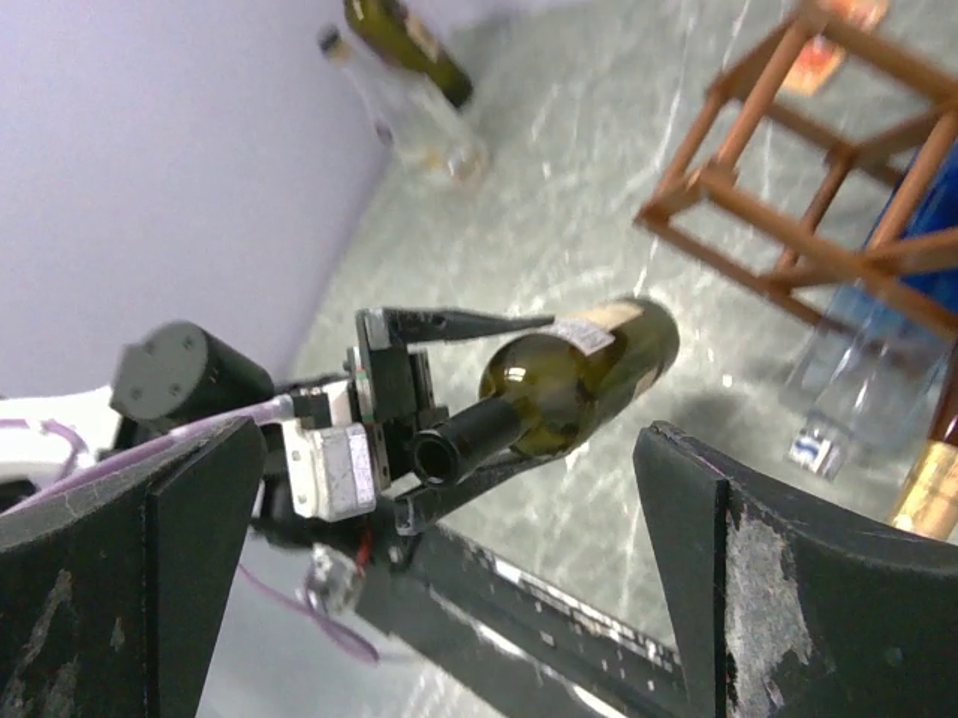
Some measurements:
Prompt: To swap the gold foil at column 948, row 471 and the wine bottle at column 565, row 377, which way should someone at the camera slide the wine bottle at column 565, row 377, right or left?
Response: Right.

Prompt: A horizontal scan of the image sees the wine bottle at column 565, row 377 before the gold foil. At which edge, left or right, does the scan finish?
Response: Right.

